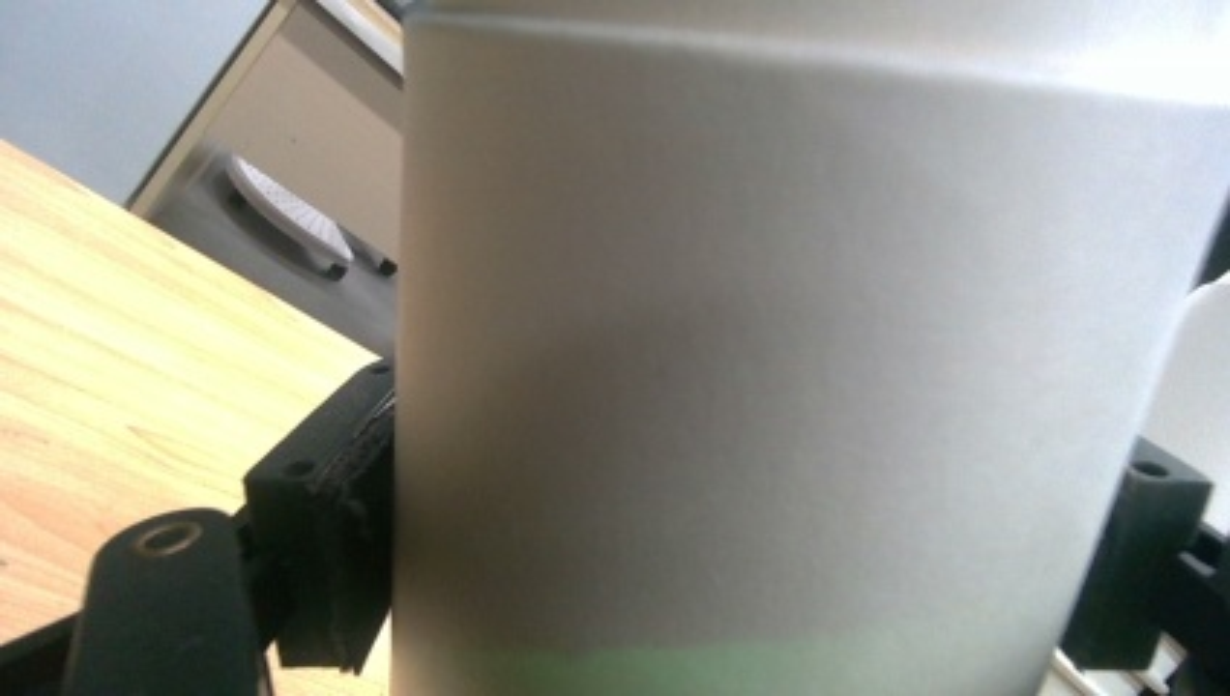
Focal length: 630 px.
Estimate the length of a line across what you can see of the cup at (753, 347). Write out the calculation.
True span ≈ 7.3 cm
Endpoints: (398, 347), (1167, 347)
Span in pixels = 1167 − 398 = 769 px
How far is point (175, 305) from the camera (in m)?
0.358
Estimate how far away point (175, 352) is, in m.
0.330
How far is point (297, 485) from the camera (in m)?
0.065
